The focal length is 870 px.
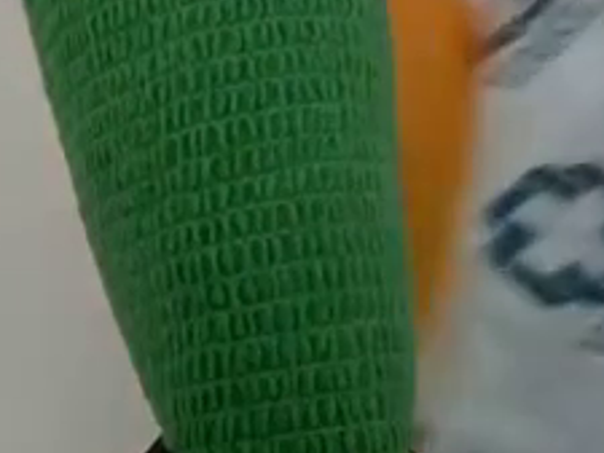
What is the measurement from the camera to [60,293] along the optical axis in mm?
154

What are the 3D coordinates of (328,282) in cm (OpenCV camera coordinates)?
(0.2, 0.5, 7.5)

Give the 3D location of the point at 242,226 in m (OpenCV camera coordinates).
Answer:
(-0.005, 0.000, 0.074)

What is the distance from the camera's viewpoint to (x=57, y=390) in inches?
5.96

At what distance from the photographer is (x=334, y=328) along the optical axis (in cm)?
7.5

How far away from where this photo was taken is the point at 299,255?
74 millimetres

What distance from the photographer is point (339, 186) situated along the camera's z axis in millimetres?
77

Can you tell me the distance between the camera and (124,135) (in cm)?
7.5

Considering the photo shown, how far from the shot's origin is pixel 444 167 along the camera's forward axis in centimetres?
13.8

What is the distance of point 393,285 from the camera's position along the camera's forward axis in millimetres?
81

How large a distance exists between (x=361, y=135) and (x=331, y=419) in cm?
2.5

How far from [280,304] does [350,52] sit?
0.076 feet

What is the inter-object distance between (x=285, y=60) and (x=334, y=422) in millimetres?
31

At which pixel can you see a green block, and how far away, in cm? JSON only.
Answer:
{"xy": [226, 202], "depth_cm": 7.4}
